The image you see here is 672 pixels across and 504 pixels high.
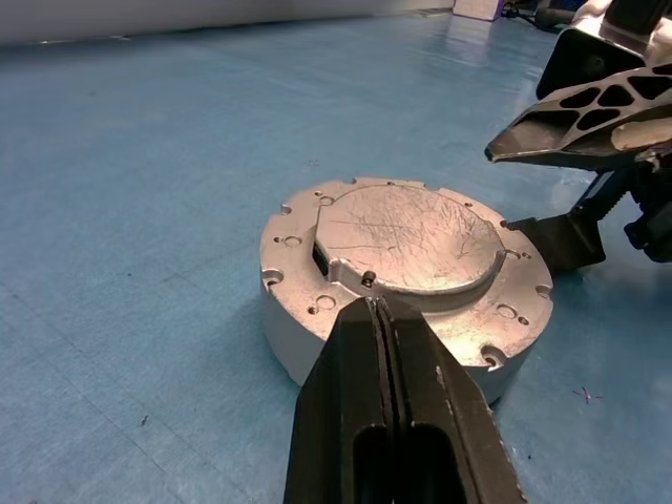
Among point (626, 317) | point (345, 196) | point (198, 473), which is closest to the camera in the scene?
point (198, 473)

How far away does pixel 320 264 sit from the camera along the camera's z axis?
12.6cm

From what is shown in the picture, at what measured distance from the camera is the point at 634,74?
130mm

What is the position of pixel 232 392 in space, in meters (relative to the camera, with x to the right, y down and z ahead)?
(-0.034, 0.044, 0.134)

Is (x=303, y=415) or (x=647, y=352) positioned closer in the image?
(x=303, y=415)

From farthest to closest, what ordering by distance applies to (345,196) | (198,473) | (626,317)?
(626,317) → (345,196) → (198,473)

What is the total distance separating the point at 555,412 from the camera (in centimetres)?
14.1

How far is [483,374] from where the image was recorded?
106 millimetres

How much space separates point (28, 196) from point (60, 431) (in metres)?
0.138

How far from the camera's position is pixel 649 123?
11.9 centimetres

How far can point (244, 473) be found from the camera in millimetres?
116

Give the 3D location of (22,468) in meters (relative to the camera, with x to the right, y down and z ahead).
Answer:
(-0.086, 0.058, 0.112)

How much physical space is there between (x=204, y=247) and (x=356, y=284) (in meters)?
0.097

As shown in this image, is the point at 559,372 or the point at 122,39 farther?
the point at 122,39

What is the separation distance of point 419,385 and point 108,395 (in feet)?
0.363

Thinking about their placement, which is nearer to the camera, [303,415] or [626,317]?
[303,415]

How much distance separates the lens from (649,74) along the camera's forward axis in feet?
0.426

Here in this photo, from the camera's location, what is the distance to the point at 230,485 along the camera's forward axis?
4.45 inches

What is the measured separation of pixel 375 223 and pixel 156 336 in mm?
88

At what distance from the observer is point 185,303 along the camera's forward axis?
0.162 m

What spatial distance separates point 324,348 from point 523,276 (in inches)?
3.23

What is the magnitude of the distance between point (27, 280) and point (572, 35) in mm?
246

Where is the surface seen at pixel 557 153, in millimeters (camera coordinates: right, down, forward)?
(64, -31, 121)
